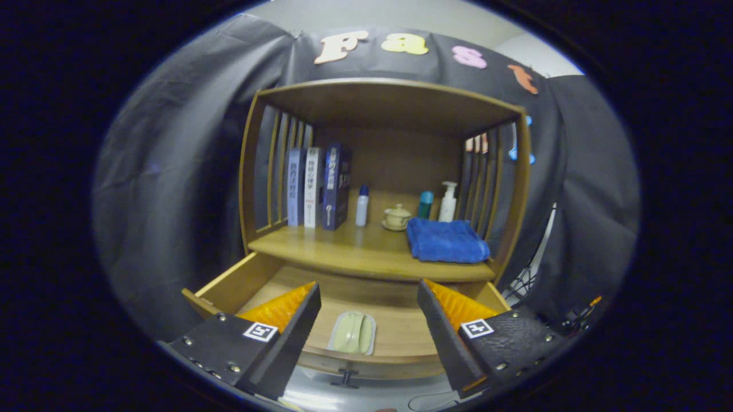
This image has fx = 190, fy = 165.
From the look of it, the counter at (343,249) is 15.5in from the camera.
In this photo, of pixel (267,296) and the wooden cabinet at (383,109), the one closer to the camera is pixel (267,296).
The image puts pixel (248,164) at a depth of 12.0in.
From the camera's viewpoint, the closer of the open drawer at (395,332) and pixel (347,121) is the open drawer at (395,332).
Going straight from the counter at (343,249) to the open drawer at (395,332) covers 8.8in.
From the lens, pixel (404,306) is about 13.9in away.
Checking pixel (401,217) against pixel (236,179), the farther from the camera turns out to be pixel (236,179).
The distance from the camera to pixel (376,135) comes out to 22.9in.
